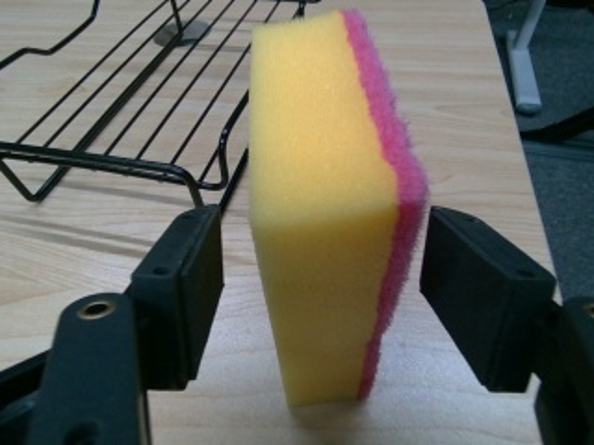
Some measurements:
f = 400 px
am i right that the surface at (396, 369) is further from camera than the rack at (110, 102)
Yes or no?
No
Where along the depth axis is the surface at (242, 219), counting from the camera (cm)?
20.6 centimetres
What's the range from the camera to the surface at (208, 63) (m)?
0.302 metres
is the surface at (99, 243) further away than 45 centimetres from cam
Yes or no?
No
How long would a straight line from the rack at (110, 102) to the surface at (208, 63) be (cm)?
7.7 centimetres
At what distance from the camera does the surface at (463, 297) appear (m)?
0.087 metres
